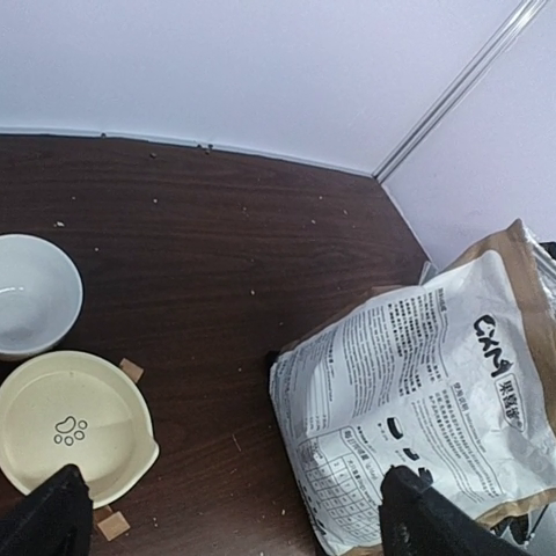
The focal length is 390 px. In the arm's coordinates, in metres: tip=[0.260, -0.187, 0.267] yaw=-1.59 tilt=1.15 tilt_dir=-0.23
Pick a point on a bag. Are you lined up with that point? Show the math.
Bag: at (455, 377)
Where the gripper would land, going straight down: (112, 524)
Gap right in the image ≈ 0.175 m
Gap up in the image ≈ 0.079 m
Image right, in the arm's axes = (cos(yaw), sin(yaw)) = (cos(-1.59), sin(-1.59)) = (-0.019, -1.000)
Image up, in the arm's axes = (-sin(yaw), cos(yaw)) = (1.000, -0.019)
Move = gap right · image right + gap up · image up = 0.175 · (-0.019, -1.000) + 0.079 · (1.000, -0.019) = (0.076, -0.177) m
Target = tip + move = (0.260, -0.187) + (0.076, -0.177) = (0.336, -0.364) m
Length of the move = √(0.076² + (-0.177)²) = 0.193 m
Lined up (within 0.02 m)? 0.193 ≥ 0.02, so no
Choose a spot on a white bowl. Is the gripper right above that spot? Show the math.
White bowl: at (15, 286)
Where the gripper would land, going straight down: (112, 524)
Gap right in the image ≈ -0.124 m
Gap up in the image ≈ 0.188 m
Image right, in the arm's axes = (cos(yaw), sin(yaw)) = (cos(-1.59), sin(-1.59)) = (-0.019, -1.000)
Image up, in the arm's axes = (-sin(yaw), cos(yaw)) = (1.000, -0.019)
Move = gap right · image right + gap up · image up = -0.124 · (-0.019, -1.000) + 0.188 · (1.000, -0.019) = (0.190, 0.120) m
Target = tip + move = (0.260, -0.187) + (0.190, 0.120) = (0.450, -0.067) m
Length of the move = √(0.190² + 0.120²) = 0.225 m
Lined up (within 0.02 m)? 0.225 ≥ 0.02, so no
